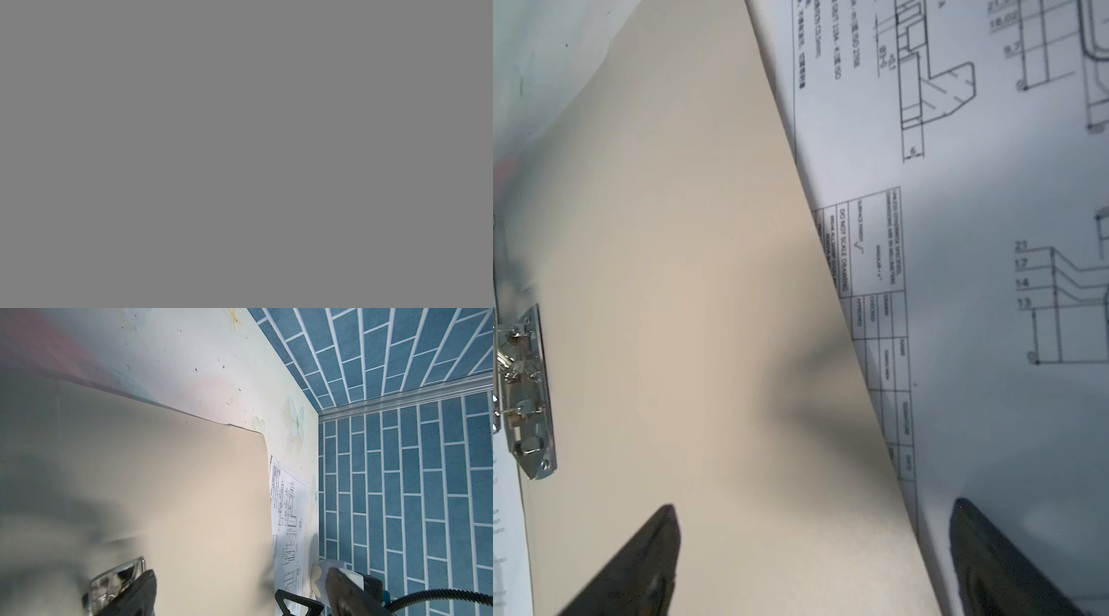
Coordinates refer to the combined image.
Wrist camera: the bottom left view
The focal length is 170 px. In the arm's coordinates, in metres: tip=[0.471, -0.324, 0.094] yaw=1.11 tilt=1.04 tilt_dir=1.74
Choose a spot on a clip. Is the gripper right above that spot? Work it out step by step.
Clip: pixel (117, 574)
Going straight down, the gripper lands at: (161, 547)
Error right in the image ≈ -0.030 m
Error up in the image ≈ -0.008 m
Image right, in the arm's axes = (cos(yaw), sin(yaw)) = (cos(1.11), sin(1.11)) = (0.445, 0.896)
Image up, in the arm's axes = (-sin(yaw), cos(yaw)) = (-0.896, 0.445)
Move = error right · image right + error up · image up = -0.030 · (0.445, 0.896) + (-0.008) · (-0.896, 0.445) = (-0.006, -0.030) m
New position = tip + move = (0.471, -0.324) + (-0.006, -0.030) = (0.465, -0.354) m
Distance to move = √((-0.006)² + (-0.030)²) = 0.031 m
Lined up (within 0.02 m)? 0.031 ≥ 0.02, so no
